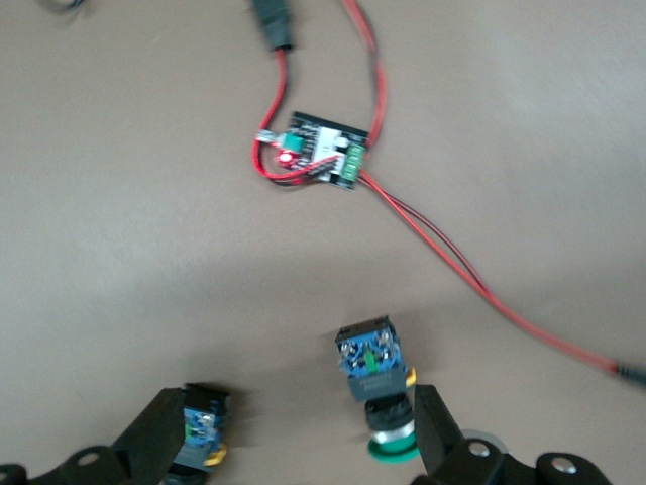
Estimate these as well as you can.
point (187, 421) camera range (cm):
24.2
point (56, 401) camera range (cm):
28.5
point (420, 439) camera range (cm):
14.0
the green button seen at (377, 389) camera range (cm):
22.4
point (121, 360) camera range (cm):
27.4
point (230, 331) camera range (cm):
26.1
